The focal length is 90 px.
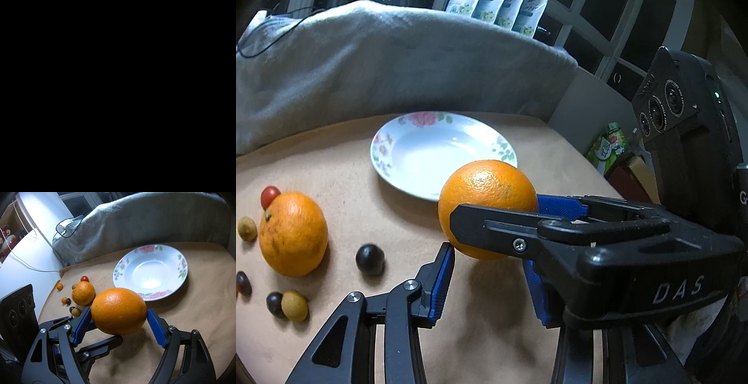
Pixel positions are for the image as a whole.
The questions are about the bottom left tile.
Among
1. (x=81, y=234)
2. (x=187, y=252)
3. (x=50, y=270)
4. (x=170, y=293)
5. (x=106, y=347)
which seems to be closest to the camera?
(x=106, y=347)

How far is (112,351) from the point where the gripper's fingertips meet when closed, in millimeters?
91

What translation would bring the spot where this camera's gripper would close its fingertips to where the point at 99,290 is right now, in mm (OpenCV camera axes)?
(-57, -22, 134)

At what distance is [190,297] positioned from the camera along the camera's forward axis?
0.445ft

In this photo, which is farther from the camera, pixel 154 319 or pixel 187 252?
pixel 187 252

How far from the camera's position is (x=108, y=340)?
0.092 metres

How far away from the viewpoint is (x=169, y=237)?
8.54 inches

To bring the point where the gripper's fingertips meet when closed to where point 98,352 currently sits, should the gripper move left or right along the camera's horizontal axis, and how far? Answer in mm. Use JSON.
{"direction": "left", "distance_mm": 24}

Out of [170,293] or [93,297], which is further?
[93,297]

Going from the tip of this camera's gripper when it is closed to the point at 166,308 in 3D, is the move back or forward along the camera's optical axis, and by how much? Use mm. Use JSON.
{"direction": "forward", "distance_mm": 20}

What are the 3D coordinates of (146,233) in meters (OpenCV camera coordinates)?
(0.083, -0.155, 0.231)

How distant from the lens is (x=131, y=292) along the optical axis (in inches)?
4.44

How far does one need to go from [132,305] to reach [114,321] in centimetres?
2.6

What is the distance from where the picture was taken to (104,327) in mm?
95

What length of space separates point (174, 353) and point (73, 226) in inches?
16.82

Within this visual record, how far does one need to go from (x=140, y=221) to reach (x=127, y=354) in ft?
1.035

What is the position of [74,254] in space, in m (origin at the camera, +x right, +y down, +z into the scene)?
(-0.227, -0.157, 0.404)

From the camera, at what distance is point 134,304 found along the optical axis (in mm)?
99

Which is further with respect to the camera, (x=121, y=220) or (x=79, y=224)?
(x=79, y=224)

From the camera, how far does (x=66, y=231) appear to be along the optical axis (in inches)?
12.13

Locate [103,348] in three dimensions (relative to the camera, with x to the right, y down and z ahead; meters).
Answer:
(-0.018, 0.071, 0.084)

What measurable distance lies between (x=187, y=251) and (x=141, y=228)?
0.150 meters

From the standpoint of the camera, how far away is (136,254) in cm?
25.3

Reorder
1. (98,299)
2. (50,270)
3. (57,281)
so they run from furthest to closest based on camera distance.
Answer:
(57,281) → (50,270) → (98,299)

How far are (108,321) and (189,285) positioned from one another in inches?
6.85

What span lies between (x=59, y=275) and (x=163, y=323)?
59.3cm

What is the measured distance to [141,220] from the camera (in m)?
0.201
